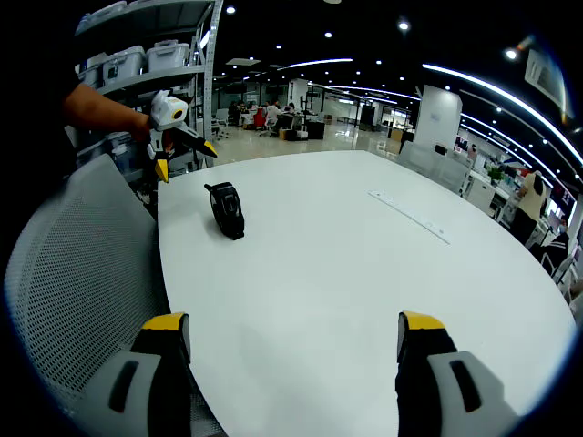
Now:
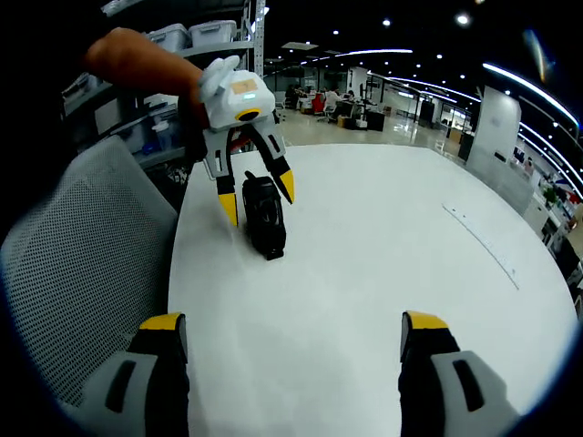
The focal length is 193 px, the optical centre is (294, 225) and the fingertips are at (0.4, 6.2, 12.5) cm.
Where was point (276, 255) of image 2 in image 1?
[239, 236]
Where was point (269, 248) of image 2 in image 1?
[233, 232]
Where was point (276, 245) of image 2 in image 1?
[238, 229]
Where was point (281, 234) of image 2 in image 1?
[241, 220]
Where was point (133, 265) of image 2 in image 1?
[125, 267]
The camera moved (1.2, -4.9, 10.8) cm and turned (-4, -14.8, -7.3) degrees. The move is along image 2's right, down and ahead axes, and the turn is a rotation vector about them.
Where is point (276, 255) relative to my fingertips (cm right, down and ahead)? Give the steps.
Match in image 1: (239, 236)
Lens distortion: small
With the camera's turn undone = (239, 236) rotated by (4, 14.8, 7.3) degrees = (290, 219)
Disparity in y = 219 − 255 = -36 px
Pixels from centre = 219 − 225 = -6 px
Depth = (focal length × move down − pixels from centre × move ahead) ÷ disparity = (193 × (-4.9) − (-6) × 10.8) ÷ (-36) = (-945.7 − (-64.8)) ÷ (-36) = -880.9 ÷ (-36) = 24.5 cm
Right of the camera = (x − centre x) × depth ÷ focal length = (276 − 294) × 24.5 ÷ 193 = -2.3 cm
Down from the camera = (y − centre y) × depth ÷ focal length = (255 − 225) × 24.5 ÷ 193 = 3.8 cm
Offset = (right, down, depth) − fingertips = (-2.3, 3.8, 24.5) − (0.4, 6.2, 12.5) = (-2.7, -2.4, 12.0) cm
Between the fingers? no
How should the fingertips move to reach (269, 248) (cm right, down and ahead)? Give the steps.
Match in image 1: (233, 232)
Lens distortion: small
With the camera's turn undone = (233, 232) rotated by (4, 14.8, 7.3) degrees = (285, 214)
Disparity in y = 214 − 248 = -34 px
Pixels from centre = 214 − 225 = -11 px
Depth = (focal length × move down − pixels from centre × move ahead) ÷ disparity = (193 × (-4.9) − (-11) × 10.8) ÷ (-34) = (-945.7 − (-118.8)) ÷ (-34) = -826.9 ÷ (-34) = 24.3 cm
Right of the camera = (x − centre x) × depth ÷ focal length = (269 − 294) × 24.3 ÷ 193 = -3.1 cm
Down from the camera = (y − centre y) × depth ÷ focal length = (248 − 225) × 24.3 ÷ 193 = 2.9 cm
Offset = (right, down, depth) − fingertips = (-3.1, 2.9, 24.3) − (0.4, 6.2, 12.5) = (-3.5, -3.3, 11.8) cm
Between the fingers? no
